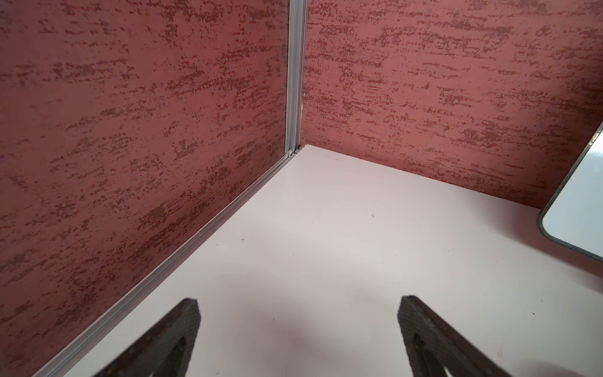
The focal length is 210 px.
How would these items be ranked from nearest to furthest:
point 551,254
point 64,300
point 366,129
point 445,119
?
1. point 64,300
2. point 551,254
3. point 445,119
4. point 366,129

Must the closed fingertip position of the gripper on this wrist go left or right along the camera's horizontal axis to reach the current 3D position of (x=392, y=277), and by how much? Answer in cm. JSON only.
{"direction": "right", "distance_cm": 13.0}

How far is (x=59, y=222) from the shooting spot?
21.1 centimetres

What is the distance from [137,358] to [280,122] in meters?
0.542

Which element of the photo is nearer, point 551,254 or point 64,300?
point 64,300

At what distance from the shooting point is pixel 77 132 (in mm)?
204

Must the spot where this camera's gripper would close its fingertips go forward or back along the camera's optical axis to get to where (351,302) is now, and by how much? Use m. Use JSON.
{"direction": "forward", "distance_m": 0.168}

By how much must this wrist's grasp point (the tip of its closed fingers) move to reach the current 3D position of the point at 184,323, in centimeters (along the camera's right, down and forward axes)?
(-4.6, 0.1, -1.1)

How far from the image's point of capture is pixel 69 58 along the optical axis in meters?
0.185

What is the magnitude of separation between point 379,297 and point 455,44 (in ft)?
1.452

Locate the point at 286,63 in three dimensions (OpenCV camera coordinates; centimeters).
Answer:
(-3.2, -27.8, 51.0)

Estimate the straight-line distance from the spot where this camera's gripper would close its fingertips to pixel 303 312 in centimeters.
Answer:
17.9

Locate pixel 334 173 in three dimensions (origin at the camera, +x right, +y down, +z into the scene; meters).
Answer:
(0.082, -0.028, 0.496)

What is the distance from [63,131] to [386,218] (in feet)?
1.427

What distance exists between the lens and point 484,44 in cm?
37.8

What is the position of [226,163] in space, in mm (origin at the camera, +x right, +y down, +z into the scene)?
(-143, -43, 412)

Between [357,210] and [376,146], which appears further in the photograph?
[376,146]

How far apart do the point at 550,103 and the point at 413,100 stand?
0.221 metres

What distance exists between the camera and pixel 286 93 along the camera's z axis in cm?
55.3

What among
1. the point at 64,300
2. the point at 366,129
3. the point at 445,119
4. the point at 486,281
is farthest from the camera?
the point at 366,129

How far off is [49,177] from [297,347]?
0.284 metres

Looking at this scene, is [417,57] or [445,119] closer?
[417,57]

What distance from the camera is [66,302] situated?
0.769 feet

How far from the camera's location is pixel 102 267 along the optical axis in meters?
0.259

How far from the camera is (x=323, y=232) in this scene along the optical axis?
0.352 metres

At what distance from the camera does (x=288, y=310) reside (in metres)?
0.252

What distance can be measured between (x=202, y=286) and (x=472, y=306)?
0.346m
